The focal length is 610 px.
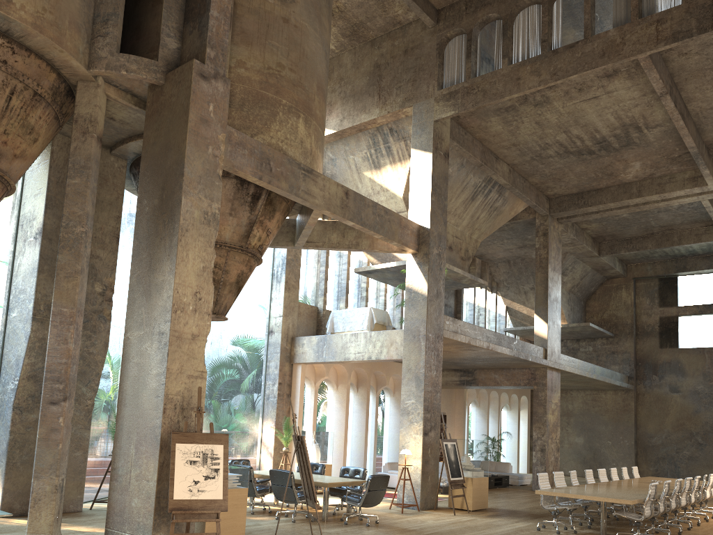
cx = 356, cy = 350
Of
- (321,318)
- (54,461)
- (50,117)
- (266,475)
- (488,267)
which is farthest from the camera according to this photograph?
(488,267)

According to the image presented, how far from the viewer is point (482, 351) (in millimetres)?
16235

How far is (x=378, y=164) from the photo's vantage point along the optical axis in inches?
640

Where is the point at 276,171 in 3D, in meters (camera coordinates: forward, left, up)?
(10.51, 1.37, 3.08)

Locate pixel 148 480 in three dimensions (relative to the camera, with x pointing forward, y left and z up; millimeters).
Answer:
(7607, 2584, -1616)

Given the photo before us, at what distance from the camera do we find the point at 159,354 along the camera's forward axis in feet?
25.6

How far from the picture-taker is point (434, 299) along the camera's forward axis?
13.8 m

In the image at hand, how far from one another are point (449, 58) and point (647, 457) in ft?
62.2

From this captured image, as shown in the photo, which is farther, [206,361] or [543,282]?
[206,361]

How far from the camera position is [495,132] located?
15.7m

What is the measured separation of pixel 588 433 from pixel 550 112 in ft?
54.5

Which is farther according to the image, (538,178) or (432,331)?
(538,178)

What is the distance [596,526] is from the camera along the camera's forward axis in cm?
1193

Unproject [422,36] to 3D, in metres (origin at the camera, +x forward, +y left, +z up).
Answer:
(14.64, -1.57, 7.50)

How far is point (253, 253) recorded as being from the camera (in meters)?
11.7

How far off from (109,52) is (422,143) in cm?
768

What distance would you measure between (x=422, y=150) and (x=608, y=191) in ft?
25.0

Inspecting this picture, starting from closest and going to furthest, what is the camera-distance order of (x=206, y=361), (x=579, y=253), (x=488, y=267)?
(x=579, y=253) < (x=488, y=267) < (x=206, y=361)

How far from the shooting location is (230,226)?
1113 cm

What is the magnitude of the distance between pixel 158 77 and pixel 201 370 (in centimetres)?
416

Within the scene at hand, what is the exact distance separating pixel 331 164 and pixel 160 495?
11923 mm

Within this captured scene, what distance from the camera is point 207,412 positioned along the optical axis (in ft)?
179

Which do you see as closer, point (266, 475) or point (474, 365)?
point (266, 475)
